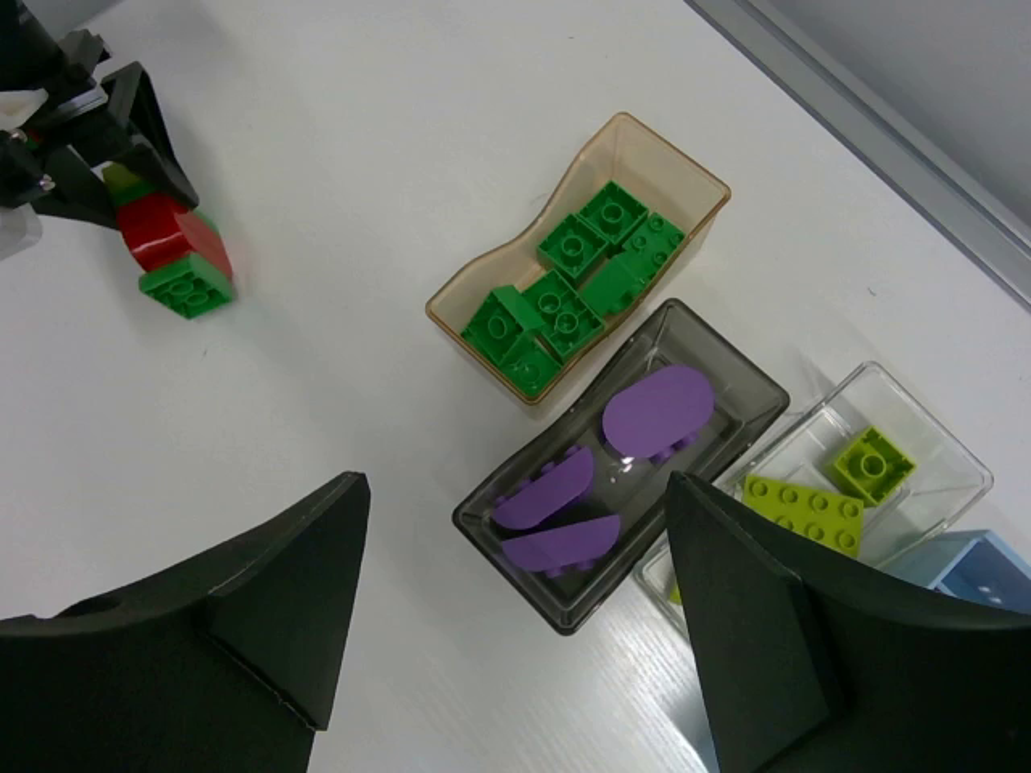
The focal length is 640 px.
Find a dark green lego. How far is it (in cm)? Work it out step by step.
Pixel: (187, 285)
Edges: (157, 301), (221, 273)
Size in the image = sqrt((221 - 157)^2 + (301 - 273)^2) = 70 px
Actual size ≈ 3.9 cm
Depth = focal length * actual size / size in the image = 640 * 3.9 / 70 = 35.7 cm
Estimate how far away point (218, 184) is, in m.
0.43
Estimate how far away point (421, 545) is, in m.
0.37
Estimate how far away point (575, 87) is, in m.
0.43
